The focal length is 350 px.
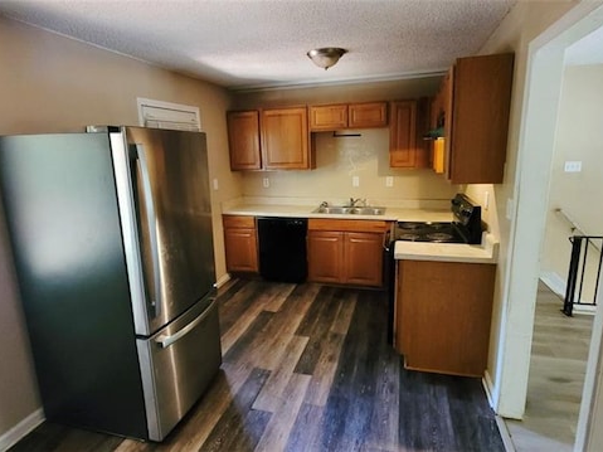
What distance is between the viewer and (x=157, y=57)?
2.81 meters

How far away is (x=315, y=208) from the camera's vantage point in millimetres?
4420

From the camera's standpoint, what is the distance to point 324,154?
4378mm

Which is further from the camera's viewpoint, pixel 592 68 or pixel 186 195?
pixel 592 68

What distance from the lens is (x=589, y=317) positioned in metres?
3.23

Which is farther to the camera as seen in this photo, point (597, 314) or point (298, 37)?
point (298, 37)

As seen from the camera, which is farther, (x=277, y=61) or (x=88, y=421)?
(x=277, y=61)

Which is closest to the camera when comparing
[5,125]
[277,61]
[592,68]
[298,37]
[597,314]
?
[597,314]

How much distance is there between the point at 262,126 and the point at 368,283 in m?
2.23

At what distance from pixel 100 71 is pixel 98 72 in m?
0.02

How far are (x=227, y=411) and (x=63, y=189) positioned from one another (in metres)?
1.57

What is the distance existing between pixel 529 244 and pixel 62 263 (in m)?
2.44

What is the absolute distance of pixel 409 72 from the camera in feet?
12.2

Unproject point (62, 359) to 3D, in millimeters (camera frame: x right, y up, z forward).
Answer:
(-1346, -750, 1950)

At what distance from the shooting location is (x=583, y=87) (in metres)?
3.73

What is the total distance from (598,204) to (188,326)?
442cm

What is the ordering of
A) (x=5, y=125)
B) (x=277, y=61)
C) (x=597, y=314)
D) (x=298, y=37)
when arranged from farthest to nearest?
(x=277, y=61) > (x=298, y=37) > (x=5, y=125) > (x=597, y=314)

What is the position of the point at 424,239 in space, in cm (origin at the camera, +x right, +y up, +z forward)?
(94, -11, 268)

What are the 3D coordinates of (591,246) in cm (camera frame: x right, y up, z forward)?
(336, -23, 409)

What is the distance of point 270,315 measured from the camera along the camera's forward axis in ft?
11.2

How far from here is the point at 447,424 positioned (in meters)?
2.00

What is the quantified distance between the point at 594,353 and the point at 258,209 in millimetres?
3617

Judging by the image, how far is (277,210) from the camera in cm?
424
